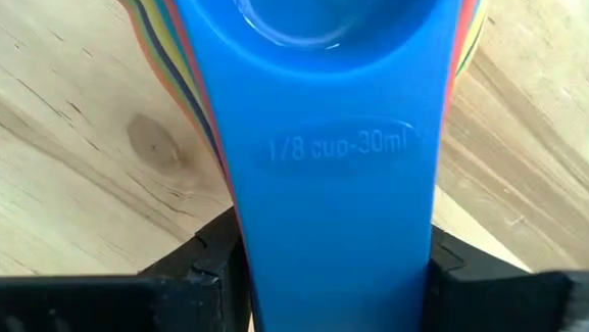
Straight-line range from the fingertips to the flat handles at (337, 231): 4.6cm.
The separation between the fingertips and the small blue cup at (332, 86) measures 6.2cm.
